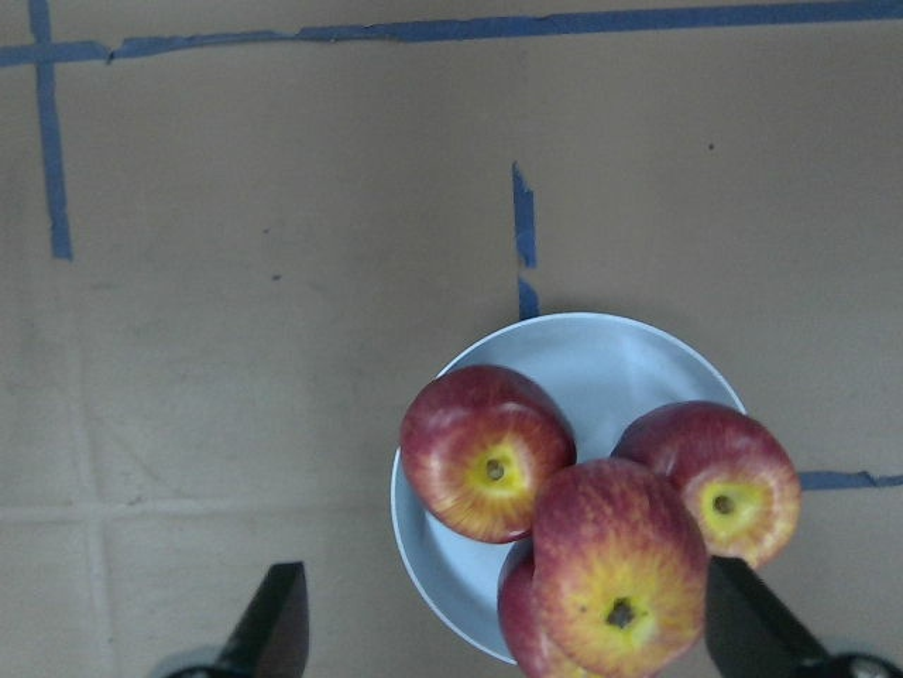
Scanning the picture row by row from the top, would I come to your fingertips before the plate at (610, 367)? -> no
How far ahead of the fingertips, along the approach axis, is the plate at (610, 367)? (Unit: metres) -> approx. 0.175 metres
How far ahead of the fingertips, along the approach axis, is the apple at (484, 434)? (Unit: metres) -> approx. 0.107 metres
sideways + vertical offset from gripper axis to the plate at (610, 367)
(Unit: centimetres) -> right by 6.6 centimetres, up by 2.4 centimetres
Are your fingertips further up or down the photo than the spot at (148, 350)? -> down
